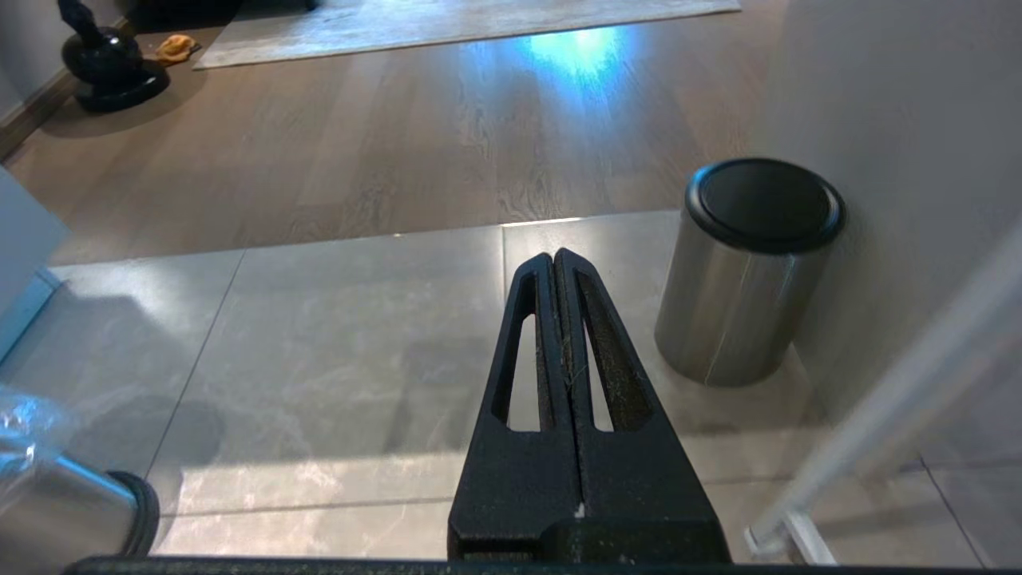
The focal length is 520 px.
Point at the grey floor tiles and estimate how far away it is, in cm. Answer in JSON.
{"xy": [336, 335], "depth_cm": 96.7}
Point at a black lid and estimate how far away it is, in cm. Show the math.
Location: (765, 204)
Edges: (686, 198), (844, 212)
Size in pixels = sqrt((844 - 686)^2 + (212 - 198)^2) = 159 px
True size: about 19.7 cm
Distance = focal length * true size / size in pixels = 520 * 19.7 / 159 = 64.4 cm
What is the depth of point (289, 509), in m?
0.76
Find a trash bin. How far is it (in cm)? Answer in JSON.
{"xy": [71, 498], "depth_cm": 64.3}
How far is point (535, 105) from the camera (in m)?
1.44
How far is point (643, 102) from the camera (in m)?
1.41
